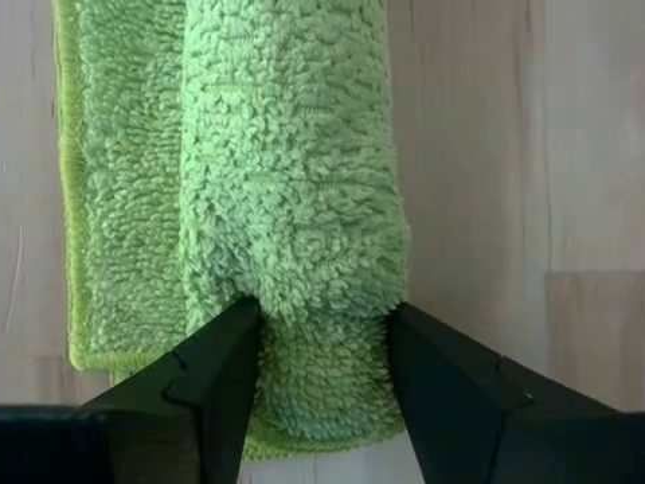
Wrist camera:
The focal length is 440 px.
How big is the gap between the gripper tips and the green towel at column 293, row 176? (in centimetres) 4.0 centimeters
